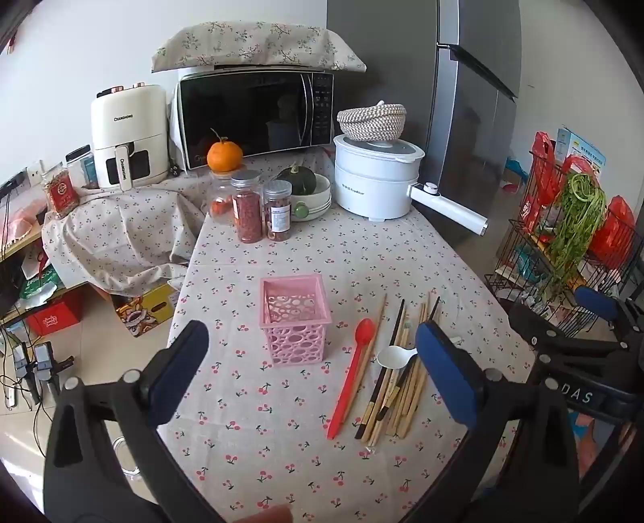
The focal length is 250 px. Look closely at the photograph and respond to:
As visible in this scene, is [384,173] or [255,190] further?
[384,173]

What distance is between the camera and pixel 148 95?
1.430 feet

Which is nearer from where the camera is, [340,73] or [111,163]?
[111,163]

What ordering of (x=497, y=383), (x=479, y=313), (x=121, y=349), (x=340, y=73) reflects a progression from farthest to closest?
(x=340, y=73) > (x=121, y=349) > (x=479, y=313) > (x=497, y=383)

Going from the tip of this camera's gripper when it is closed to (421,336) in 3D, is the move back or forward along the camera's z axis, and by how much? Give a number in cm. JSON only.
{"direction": "back", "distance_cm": 2.8}

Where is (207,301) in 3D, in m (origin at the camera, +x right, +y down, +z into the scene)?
(-0.176, 0.081, 0.389)

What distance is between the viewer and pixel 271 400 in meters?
0.27

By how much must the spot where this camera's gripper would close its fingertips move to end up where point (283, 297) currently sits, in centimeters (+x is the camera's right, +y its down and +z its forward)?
(-3.6, 2.3, 18.8)

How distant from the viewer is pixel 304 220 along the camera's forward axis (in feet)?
1.94

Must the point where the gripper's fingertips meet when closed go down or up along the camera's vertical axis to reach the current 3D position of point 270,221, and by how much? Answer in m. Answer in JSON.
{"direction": "up", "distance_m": 0.100}

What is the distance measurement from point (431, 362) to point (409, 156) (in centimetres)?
51.1

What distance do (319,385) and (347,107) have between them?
36.41 inches

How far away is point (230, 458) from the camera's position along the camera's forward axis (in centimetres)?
19.7

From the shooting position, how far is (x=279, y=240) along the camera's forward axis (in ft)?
1.74

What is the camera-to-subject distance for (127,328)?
1.924 ft

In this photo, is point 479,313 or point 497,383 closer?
point 497,383

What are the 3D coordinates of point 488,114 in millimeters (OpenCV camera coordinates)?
(657, -515, 635)

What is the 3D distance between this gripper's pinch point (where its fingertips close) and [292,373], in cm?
21.0

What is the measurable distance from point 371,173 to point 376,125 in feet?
0.38

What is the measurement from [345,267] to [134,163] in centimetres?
59.5

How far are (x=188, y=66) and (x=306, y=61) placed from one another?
31.4 cm

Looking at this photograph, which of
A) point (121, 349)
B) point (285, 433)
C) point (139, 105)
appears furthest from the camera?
point (121, 349)

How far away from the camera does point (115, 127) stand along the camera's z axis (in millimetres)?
415

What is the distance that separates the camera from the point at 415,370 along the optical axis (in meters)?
0.29

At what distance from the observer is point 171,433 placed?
0.676 feet

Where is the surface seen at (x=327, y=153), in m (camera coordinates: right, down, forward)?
(0.059, -0.355, 0.832)

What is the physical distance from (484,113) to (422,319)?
2.576 ft
